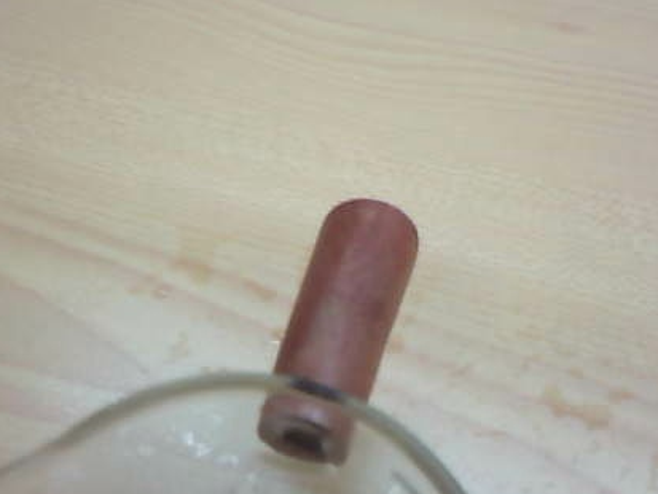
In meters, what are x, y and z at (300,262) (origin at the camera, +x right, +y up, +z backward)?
(-0.007, -0.004, -0.180)

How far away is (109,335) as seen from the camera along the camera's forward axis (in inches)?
6.35

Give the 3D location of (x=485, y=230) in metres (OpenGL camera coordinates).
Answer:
(0.041, 0.004, -0.192)

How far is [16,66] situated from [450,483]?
18.4 cm

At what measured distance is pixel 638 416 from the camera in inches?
6.10

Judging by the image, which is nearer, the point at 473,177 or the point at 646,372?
the point at 646,372

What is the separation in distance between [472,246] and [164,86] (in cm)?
10.9

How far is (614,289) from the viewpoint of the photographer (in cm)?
18.0

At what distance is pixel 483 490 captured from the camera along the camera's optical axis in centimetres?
14.1

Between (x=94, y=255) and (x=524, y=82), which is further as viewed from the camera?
(x=524, y=82)

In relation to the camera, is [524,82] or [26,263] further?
[524,82]

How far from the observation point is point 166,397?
147 mm

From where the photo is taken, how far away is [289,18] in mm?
260

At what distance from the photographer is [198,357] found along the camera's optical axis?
0.159 metres

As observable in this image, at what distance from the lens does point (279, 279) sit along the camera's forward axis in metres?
0.176

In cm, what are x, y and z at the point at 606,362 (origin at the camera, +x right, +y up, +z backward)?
(6.3, -2.6, -16.4)

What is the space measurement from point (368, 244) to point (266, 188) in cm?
7.8

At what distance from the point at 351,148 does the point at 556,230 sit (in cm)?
6.2

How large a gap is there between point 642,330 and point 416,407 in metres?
0.060

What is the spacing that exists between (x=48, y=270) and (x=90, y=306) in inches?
0.64

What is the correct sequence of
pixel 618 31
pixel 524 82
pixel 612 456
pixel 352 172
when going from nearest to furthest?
1. pixel 612 456
2. pixel 352 172
3. pixel 524 82
4. pixel 618 31

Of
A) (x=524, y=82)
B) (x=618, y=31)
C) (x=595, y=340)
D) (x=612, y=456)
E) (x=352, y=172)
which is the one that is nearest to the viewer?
(x=612, y=456)

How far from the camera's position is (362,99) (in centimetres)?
22.9
